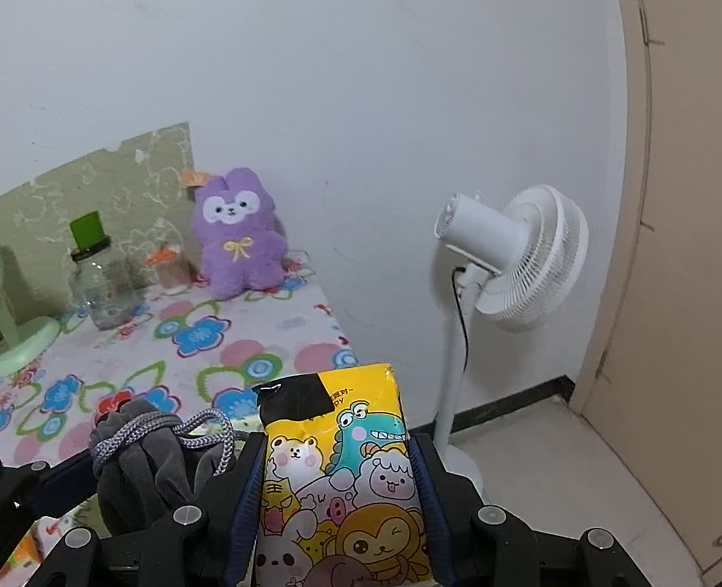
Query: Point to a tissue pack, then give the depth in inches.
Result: x=342, y=486, 3.6in
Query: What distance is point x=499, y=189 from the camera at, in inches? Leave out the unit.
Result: 31.4
